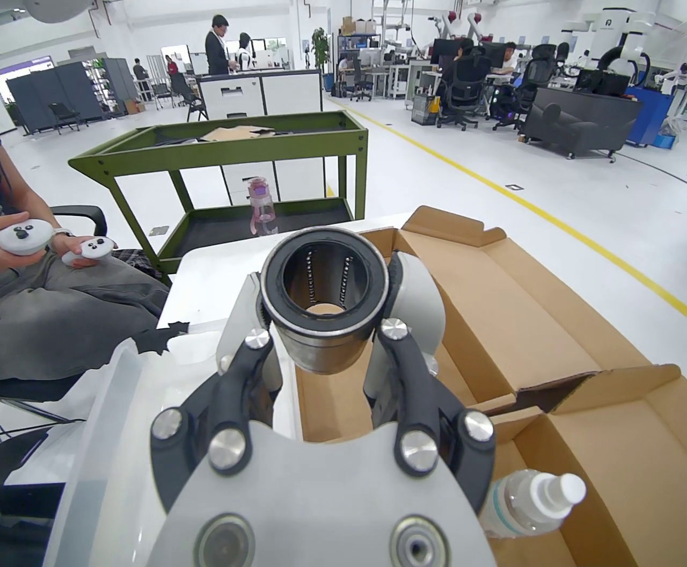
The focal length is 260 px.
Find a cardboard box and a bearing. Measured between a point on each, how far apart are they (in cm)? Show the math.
Cardboard box: at (331, 408), depth ≈ 30.9 cm
Bearing: at (325, 328), depth ≈ 9.6 cm
Difference in the image plane ≈ 14.4 cm
Depth difference = 30.9 - 9.6 = 21.3 cm
Straight-line distance = sqrt(difference in the image plane^2 + depth difference^2) = sqrt(14.4^2 + 21.3^2) = 25.7 cm
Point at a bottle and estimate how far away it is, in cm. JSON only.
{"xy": [532, 501], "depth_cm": 14.6}
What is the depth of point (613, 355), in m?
0.326
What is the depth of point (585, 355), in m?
0.338
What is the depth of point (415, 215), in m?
0.465
